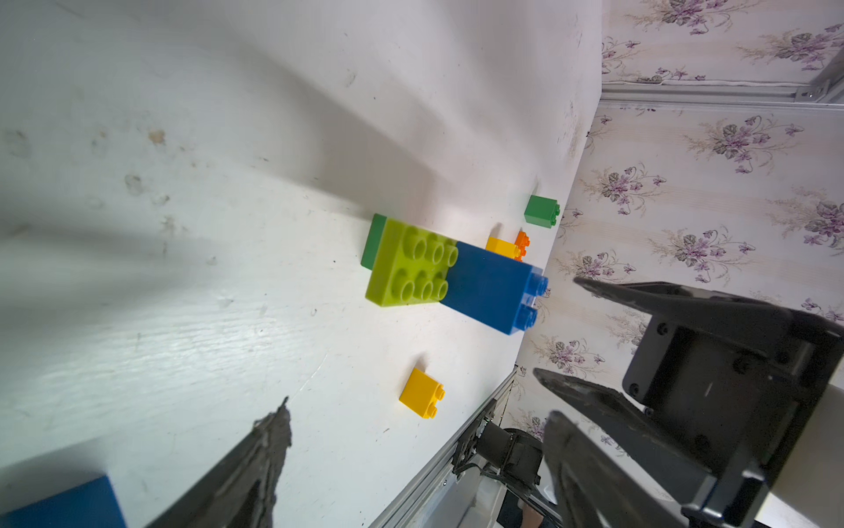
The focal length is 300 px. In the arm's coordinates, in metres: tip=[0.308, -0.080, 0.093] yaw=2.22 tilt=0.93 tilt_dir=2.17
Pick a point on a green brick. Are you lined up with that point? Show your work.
Green brick: pixel (417, 255)
Going straight down, the gripper lands at: (270, 317)
Gap right in the picture ~ 0.037 m
Gap up in the picture ~ 0.035 m
Picture right, in the arm's axes = (cos(yaw), sin(yaw)) = (cos(2.22), sin(2.22)) = (-0.605, 0.797)
Picture up, in the arm's axes = (-sin(yaw), cos(yaw)) = (-0.797, -0.605)
Move = gap right * picture right + gap up * picture up = 0.037 * (-0.605, 0.797) + 0.035 * (-0.797, -0.605) = (-0.050, 0.008) m
Goal = tip + move = (0.308, -0.080) + (-0.050, 0.008) = (0.258, -0.072) m
Distance to move = sqrt((-0.050)**2 + 0.008**2) = 0.051 m
Lined up (within 0.02 m)? 0.051 >= 0.02, so no
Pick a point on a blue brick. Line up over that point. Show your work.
Blue brick: pixel (496, 284)
Going straight down, the gripper lands at: (270, 317)
Gap right in the picture ~ 0.069 m
Gap up in the picture ~ 0.013 m
Picture right, in the arm's axes = (cos(yaw), sin(yaw)) = (cos(2.22), sin(2.22)) = (-0.605, 0.797)
Picture up, in the arm's axes = (-sin(yaw), cos(yaw)) = (-0.797, -0.605)
Move = gap right * picture right + gap up * picture up = 0.069 * (-0.605, 0.797) + 0.013 * (-0.797, -0.605) = (-0.052, 0.047) m
Goal = tip + move = (0.308, -0.080) + (-0.052, 0.047) = (0.256, -0.033) m
Distance to move = sqrt((-0.052)**2 + 0.047**2) = 0.070 m
Lined up to begin with (within 0.02 m)? 0.070 >= 0.02, so no
